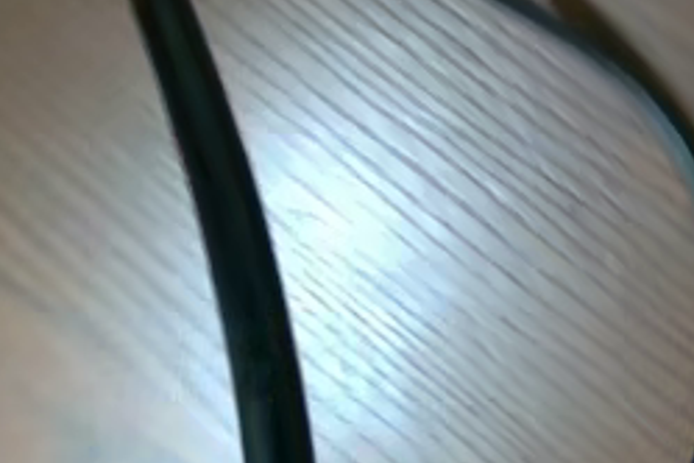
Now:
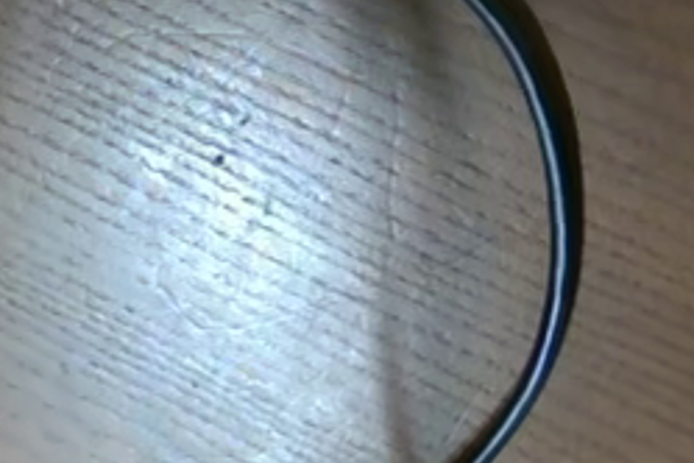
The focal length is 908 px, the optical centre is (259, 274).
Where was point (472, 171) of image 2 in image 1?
out of view
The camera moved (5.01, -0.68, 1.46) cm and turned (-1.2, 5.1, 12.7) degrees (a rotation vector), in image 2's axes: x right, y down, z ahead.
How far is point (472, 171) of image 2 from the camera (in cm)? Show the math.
In image 1: out of view, so can't triangulate
Depth ≈ 15.9 cm
